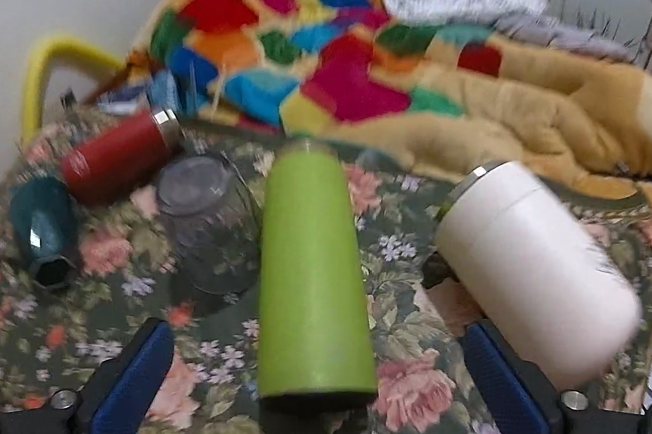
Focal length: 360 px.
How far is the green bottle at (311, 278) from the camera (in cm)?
20.6
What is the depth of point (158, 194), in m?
0.21
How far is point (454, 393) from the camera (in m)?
0.20
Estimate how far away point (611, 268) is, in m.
0.15
